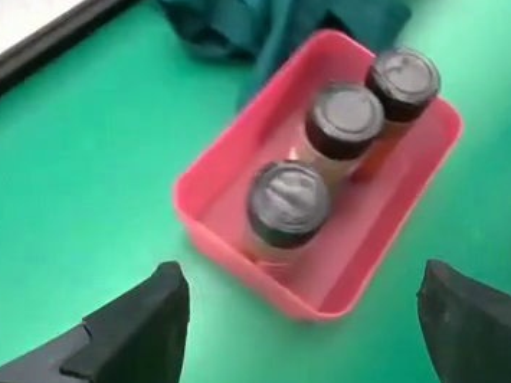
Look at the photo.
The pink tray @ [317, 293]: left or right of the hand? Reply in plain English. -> From the hand's current position, the pink tray @ [317, 293] is to the right.
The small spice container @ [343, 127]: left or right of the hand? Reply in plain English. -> From the hand's current position, the small spice container @ [343, 127] is to the right.
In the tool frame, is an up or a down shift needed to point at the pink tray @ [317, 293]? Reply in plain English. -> In the gripper's frame, the vertical direction toward the pink tray @ [317, 293] is down.
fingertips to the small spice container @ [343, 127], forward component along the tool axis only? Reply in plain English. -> Along the tool axis, the small spice container @ [343, 127] sits beyond the tool tip by 166 millimeters.
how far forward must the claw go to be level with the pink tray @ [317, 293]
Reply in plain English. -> The fingertips would draw level with the pink tray @ [317, 293] after a forward move of 196 millimeters.
